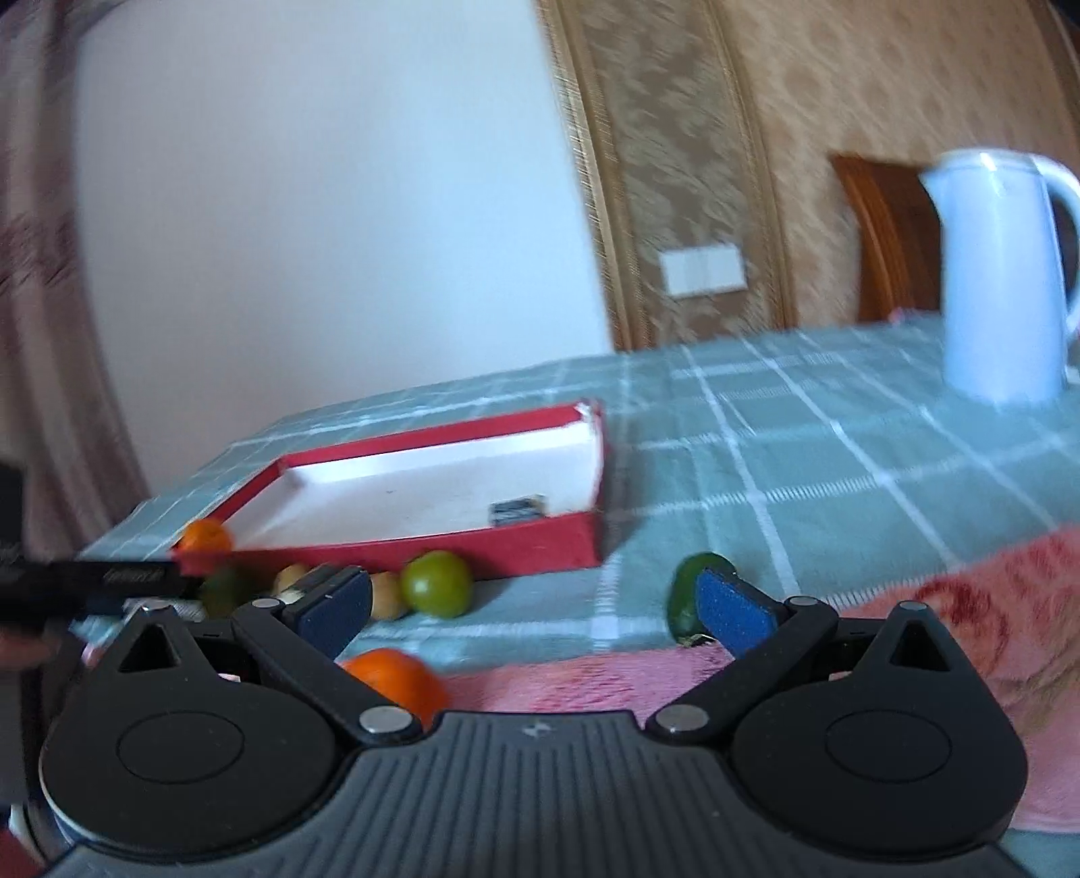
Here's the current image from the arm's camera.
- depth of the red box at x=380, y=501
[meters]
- About 0.39 meters.
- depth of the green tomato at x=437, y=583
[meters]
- About 0.24 meters.
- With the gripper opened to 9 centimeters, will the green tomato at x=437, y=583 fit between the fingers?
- Yes.
